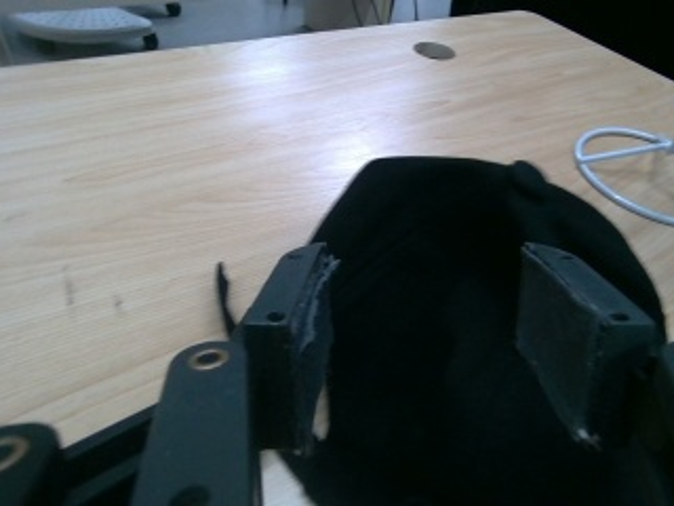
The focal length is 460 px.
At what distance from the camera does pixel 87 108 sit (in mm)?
376

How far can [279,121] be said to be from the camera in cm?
38.2

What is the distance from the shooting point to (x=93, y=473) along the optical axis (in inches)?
2.59

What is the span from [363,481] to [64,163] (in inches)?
11.26

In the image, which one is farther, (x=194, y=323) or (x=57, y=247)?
(x=57, y=247)

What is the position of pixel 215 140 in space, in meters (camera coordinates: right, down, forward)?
(-0.091, -0.086, 0.356)

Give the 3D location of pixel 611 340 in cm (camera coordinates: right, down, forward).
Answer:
(4.3, 1.4, 6.8)

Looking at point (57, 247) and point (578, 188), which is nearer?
point (57, 247)

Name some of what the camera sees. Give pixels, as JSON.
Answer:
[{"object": "cap", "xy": [458, 317]}]

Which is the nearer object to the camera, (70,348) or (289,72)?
(70,348)

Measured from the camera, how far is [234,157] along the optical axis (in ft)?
1.13

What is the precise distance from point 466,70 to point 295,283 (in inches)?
18.51

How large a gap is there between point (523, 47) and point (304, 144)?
35.9cm

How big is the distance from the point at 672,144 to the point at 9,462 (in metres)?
0.49

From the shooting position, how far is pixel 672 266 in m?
0.29

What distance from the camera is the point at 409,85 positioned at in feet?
1.46

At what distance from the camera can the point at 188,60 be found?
450mm

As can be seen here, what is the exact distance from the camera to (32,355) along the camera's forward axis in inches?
8.77
